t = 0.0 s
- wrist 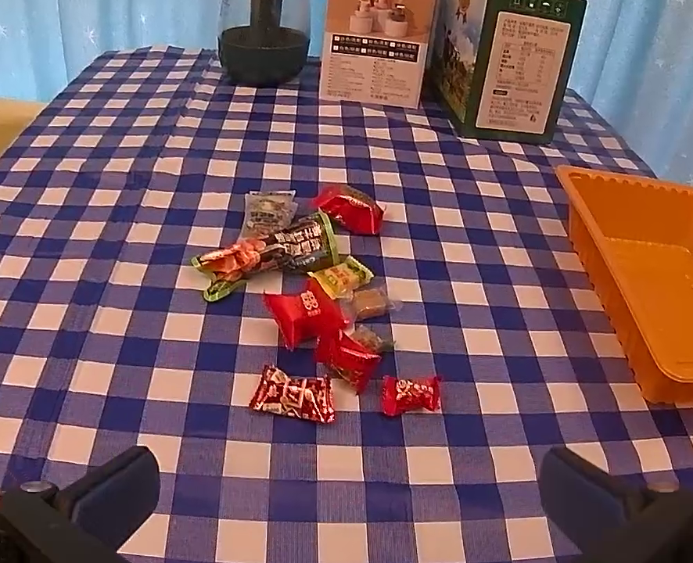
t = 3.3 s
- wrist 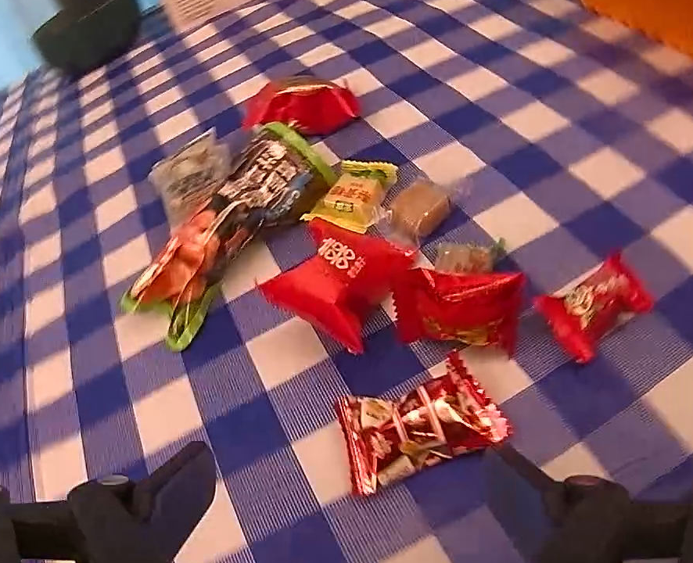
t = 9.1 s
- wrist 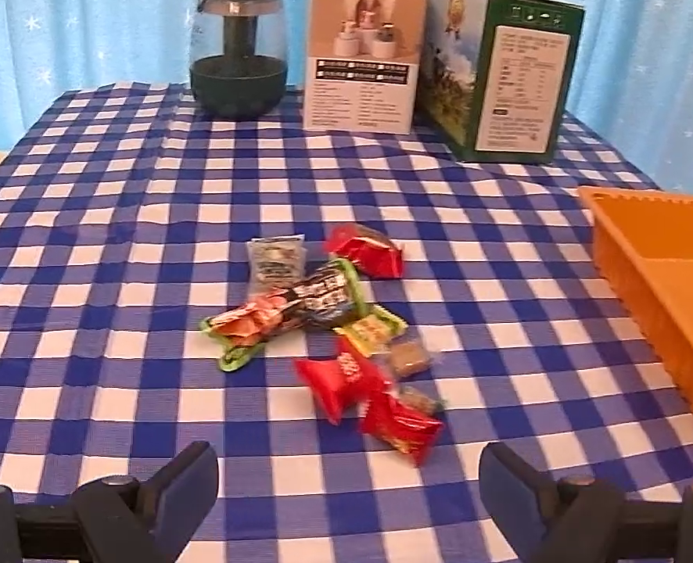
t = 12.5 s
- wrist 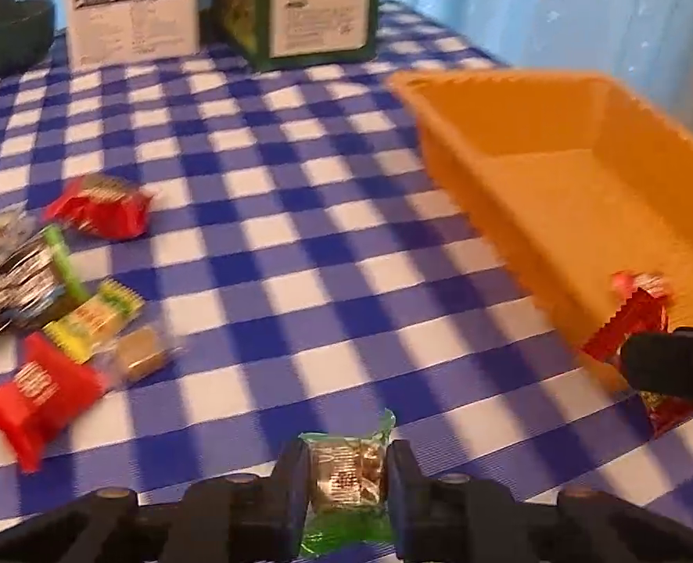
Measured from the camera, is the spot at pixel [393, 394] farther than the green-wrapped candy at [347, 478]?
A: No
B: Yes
B
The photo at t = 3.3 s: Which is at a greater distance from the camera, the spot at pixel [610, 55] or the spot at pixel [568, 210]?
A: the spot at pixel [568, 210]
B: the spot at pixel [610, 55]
B
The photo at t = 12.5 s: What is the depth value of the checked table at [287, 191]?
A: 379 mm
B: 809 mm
A
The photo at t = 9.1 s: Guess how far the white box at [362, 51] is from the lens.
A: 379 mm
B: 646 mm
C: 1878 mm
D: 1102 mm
B
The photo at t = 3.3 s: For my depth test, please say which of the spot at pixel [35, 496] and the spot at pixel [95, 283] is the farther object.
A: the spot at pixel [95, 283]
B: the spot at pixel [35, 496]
A
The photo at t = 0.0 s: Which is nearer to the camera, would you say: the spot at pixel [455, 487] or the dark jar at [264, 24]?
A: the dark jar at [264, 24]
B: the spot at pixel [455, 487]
B
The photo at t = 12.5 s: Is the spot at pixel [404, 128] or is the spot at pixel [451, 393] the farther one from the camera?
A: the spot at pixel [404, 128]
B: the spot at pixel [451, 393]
A
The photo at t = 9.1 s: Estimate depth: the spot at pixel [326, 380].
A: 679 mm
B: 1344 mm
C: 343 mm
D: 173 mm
C
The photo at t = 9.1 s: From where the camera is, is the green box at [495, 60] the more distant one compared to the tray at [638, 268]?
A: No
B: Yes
B
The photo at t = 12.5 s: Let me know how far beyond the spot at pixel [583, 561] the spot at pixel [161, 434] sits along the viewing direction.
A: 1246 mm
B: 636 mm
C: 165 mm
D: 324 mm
C
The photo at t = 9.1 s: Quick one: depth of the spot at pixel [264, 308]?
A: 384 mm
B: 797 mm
A
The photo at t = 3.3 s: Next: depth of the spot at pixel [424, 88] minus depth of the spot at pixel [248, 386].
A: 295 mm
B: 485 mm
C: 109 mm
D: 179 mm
C
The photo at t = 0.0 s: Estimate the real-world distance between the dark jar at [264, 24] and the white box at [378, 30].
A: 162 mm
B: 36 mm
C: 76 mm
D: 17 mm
A
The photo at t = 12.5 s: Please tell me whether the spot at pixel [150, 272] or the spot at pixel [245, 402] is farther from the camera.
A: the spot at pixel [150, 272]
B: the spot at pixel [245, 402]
A
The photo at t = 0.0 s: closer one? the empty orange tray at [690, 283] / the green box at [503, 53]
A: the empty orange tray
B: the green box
A
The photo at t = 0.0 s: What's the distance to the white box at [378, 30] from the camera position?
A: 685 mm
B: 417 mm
A
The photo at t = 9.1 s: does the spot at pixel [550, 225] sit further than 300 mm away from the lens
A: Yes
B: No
A
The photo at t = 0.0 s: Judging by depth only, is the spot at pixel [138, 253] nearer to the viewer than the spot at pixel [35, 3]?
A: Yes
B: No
A
